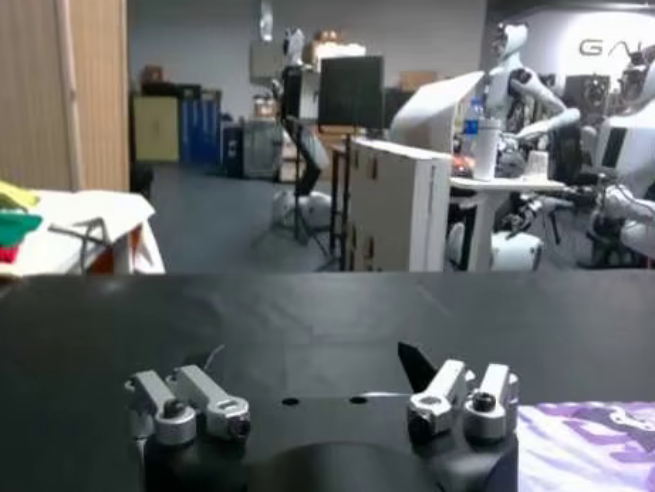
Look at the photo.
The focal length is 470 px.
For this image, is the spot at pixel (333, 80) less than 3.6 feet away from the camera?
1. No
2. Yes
1. No
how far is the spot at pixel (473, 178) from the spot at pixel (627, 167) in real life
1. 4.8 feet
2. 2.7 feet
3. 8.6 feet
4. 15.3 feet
2. 2.7 feet
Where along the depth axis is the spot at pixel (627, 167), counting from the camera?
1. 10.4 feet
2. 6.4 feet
2. 6.4 feet
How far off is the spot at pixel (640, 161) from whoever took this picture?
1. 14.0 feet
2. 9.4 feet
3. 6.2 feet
3. 6.2 feet
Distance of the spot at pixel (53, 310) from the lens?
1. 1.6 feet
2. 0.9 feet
1. 1.6 feet
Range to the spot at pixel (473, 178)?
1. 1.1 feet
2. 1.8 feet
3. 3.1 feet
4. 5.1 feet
4. 5.1 feet
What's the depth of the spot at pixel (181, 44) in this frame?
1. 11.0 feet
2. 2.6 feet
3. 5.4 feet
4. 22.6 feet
4. 22.6 feet
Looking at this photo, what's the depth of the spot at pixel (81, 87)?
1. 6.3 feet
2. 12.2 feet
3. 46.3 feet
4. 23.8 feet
1. 6.3 feet
